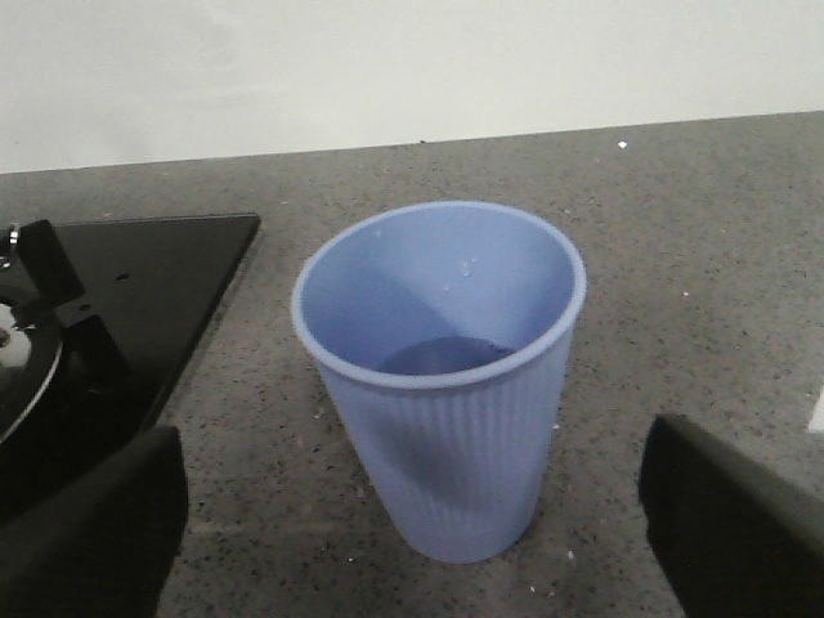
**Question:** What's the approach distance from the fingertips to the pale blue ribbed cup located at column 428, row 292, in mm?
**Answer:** 112 millimetres

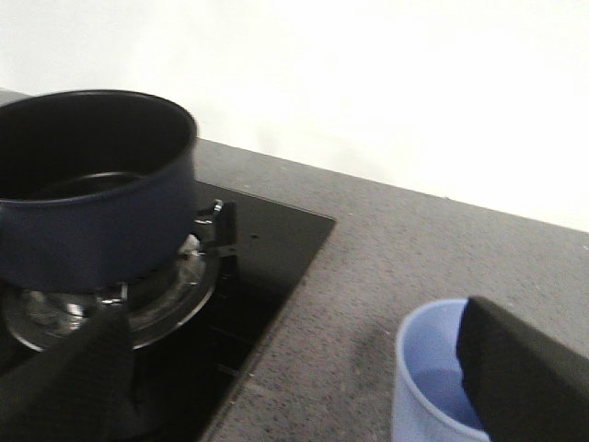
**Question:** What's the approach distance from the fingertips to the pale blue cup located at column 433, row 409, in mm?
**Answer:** 61 millimetres

